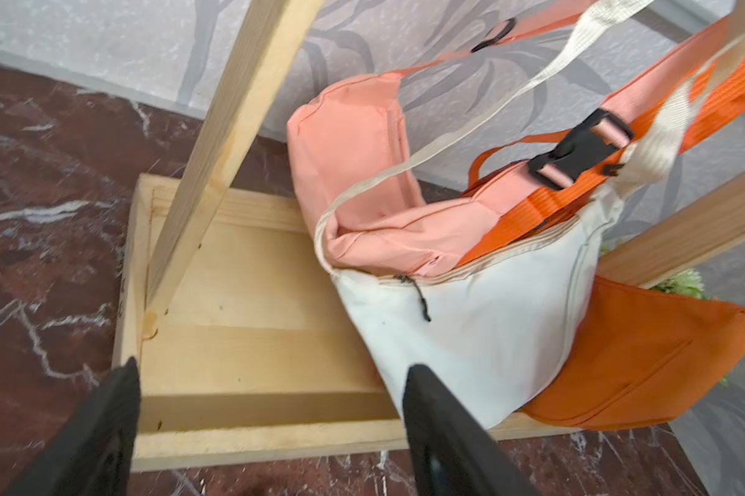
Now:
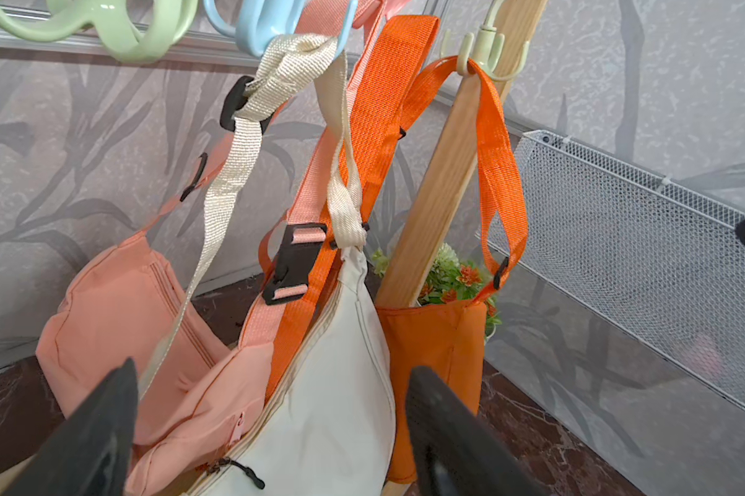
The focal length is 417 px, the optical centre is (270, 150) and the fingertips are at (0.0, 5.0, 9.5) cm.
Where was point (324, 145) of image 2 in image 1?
[706, 38]
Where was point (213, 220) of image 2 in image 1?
[579, 38]
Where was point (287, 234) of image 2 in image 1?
[592, 117]
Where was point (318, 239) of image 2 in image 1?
[617, 143]
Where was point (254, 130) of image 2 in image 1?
out of view
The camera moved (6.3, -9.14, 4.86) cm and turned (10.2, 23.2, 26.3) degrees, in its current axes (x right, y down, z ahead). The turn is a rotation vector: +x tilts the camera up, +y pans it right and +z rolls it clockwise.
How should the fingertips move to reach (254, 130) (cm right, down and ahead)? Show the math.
In image 1: out of view, so can't triangulate
Depth ≈ 22.0 cm
Right of the camera = (x - centre x) · depth / focal length = (254 - 270) · 22.0 / 417 = -0.8 cm
Down from the camera = (y - centre y) · depth / focal length = (130 - 150) · 22.0 / 417 = -1.1 cm
From the fingertips = (right, down, depth) - fingertips = (-0.8, -1.1, 22.0) - (0.0, 5.0, 9.5) = (-0.8, -6.1, 12.5) cm
Between the fingers? no
